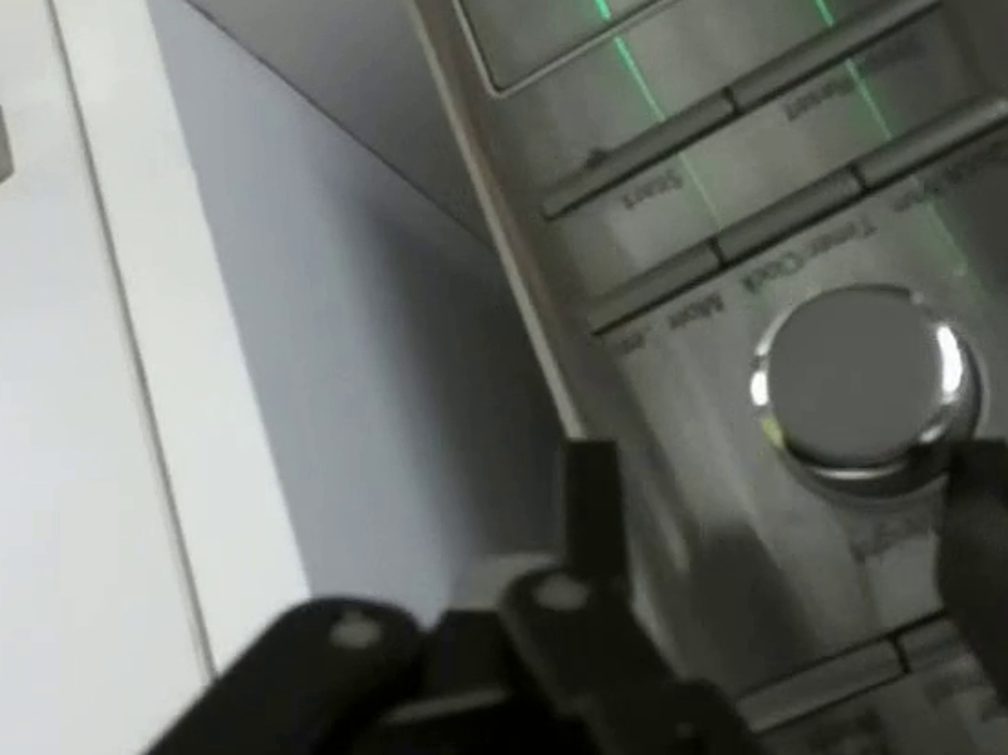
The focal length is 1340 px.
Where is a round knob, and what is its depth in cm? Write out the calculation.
Pixel: (866, 390)
Edges: (792, 464), (939, 316)
Span in the image = √((939 − 792)² + (464 − 316)²) = 209 px
Real span ≈ 2.7 cm
Distance = focal length × real span ÷ span in the image = 1340 × 2.7 ÷ 209 = 17.3 cm
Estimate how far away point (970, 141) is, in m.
0.19
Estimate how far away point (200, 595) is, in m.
0.21
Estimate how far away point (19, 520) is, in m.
0.23
